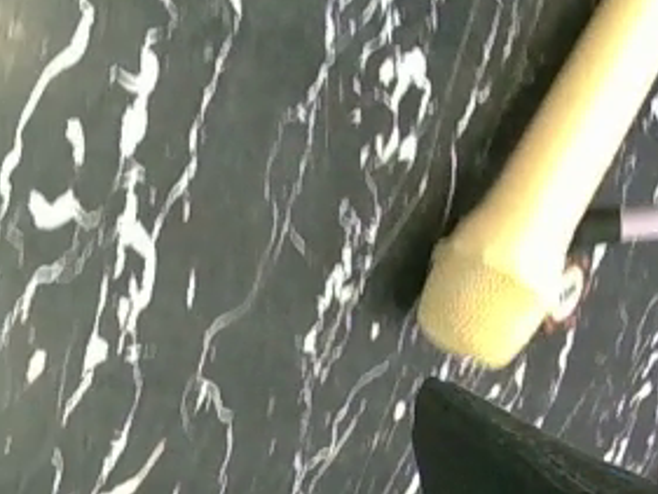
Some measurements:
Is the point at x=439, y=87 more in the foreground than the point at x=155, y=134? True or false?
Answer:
False
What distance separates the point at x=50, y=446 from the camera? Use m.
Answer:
Around 0.275 meters
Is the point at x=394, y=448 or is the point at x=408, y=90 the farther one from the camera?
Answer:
The point at x=394, y=448
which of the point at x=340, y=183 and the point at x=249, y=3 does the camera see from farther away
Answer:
The point at x=340, y=183
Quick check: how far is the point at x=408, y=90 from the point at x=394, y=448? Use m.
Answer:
Around 0.159 meters
